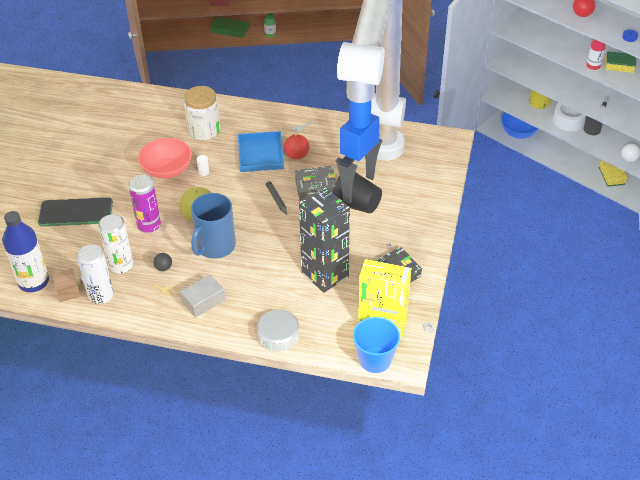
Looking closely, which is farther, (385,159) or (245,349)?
(385,159)

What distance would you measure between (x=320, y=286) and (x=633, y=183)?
1.645 metres

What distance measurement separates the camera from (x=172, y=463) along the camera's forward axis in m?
2.662

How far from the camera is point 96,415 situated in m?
2.765

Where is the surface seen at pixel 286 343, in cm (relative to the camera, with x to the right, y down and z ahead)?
(-6.6, 20.4, 199.1)

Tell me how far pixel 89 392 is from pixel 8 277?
0.754m

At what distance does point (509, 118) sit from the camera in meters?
3.541

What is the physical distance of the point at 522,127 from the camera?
3537mm

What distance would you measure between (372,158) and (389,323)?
339 millimetres

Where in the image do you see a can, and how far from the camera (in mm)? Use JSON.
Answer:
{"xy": [95, 274], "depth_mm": 2021}

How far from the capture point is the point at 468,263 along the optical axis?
10.254 ft

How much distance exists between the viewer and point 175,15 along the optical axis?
3759 mm

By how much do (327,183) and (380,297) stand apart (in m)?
0.423

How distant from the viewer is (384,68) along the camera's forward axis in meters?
2.179

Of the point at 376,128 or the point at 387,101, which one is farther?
the point at 387,101

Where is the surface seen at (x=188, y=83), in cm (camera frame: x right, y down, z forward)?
(-48.6, -57.8, 373.5)

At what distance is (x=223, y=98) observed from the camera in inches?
100.04

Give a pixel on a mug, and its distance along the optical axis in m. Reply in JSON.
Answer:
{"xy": [216, 232], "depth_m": 2.118}

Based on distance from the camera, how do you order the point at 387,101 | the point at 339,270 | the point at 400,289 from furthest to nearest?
1. the point at 387,101
2. the point at 339,270
3. the point at 400,289
